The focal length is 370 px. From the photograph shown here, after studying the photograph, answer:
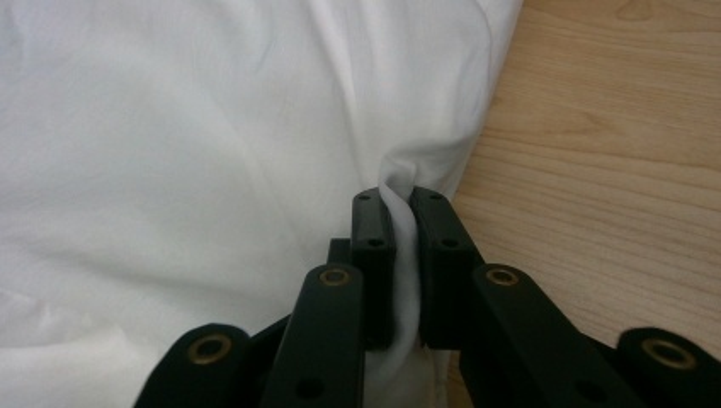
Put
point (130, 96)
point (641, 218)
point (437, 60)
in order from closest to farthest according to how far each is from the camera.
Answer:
point (641, 218) → point (437, 60) → point (130, 96)

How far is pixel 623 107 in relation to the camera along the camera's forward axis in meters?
0.12

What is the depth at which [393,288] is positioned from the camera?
8.2 cm

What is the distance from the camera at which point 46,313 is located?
0.413 ft

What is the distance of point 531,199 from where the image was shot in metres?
0.11

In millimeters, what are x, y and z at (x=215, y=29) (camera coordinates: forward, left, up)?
(168, 66, 80)

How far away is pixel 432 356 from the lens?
0.281 feet

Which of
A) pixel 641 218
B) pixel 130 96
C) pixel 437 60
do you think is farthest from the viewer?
pixel 130 96

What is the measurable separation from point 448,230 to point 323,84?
8.8cm

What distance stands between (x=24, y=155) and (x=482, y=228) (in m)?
0.20

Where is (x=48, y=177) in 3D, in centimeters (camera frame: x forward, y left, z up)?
(15.6, 13.3, 1.1)

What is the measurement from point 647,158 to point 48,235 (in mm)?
209

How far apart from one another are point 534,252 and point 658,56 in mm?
90

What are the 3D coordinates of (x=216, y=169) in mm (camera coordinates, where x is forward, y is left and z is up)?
(135, 52, 13)

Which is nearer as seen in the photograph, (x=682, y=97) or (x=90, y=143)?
(x=682, y=97)

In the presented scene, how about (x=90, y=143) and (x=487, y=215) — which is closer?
(x=487, y=215)

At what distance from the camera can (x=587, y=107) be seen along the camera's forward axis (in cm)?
12.4

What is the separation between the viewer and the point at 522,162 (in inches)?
4.65

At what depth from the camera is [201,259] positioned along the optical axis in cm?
11.9

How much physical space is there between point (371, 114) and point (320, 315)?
8.5 cm

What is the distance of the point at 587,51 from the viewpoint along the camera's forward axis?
0.443 ft

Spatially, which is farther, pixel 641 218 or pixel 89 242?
pixel 89 242

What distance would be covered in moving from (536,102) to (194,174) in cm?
12.5
